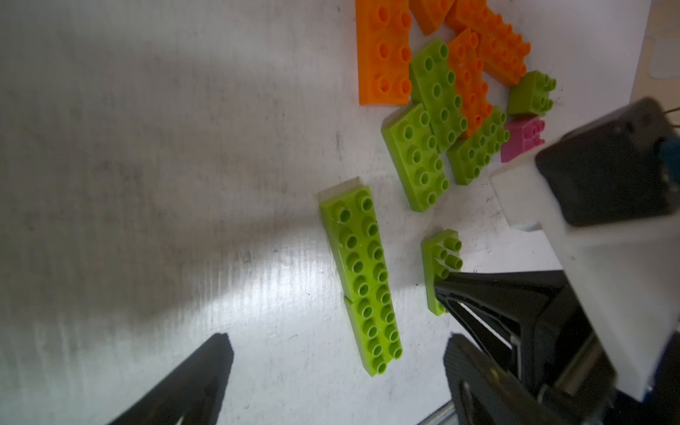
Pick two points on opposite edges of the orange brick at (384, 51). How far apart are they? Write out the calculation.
Physical size ≈ 3.2 cm
Edge pixels: (357, 52), (411, 51)
Size in pixels = √((411 − 357)² + (52 − 51)²) = 54 px
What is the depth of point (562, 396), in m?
0.101
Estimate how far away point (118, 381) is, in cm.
10.3
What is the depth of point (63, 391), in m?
0.094
